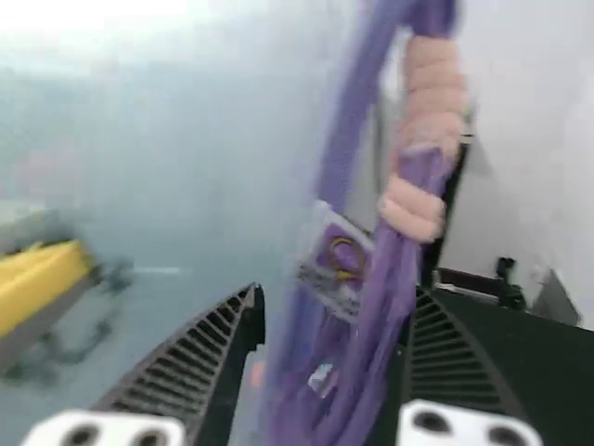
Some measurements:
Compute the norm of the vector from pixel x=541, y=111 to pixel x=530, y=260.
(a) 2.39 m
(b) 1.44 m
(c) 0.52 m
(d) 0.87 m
c
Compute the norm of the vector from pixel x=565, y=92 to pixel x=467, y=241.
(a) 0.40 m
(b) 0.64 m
b
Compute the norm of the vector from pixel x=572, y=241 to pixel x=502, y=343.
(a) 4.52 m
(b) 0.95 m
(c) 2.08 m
b
